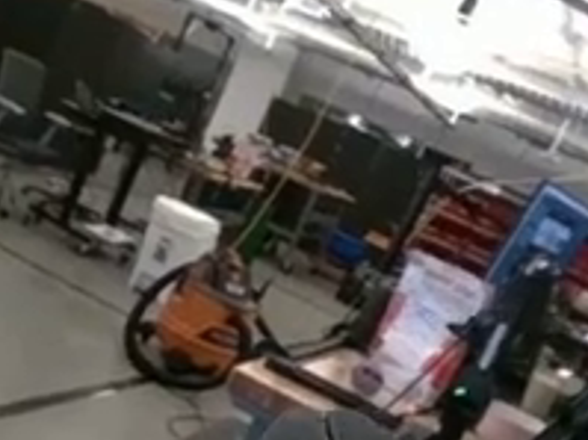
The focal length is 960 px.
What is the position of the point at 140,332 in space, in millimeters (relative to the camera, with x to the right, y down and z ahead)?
(-742, 541, 4544)

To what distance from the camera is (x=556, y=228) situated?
8.568 ft

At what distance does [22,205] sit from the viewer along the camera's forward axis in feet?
19.889

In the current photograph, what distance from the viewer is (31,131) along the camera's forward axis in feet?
19.590

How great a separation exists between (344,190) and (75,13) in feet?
6.644

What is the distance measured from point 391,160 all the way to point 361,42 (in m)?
0.688

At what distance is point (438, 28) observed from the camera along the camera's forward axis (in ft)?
17.897

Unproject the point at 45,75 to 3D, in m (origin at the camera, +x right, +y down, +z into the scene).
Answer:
(-1.548, -0.893, 5.947)

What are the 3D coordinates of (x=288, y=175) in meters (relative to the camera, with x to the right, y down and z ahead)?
(-0.043, -0.246, 5.513)

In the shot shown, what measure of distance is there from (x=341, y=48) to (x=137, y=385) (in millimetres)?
2466

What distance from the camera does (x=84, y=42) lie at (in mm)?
5911

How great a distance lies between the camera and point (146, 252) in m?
5.420

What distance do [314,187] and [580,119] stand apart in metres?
1.478

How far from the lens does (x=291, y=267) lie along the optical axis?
549.4 cm

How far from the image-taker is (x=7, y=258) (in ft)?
16.643

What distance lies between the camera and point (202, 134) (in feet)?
18.737
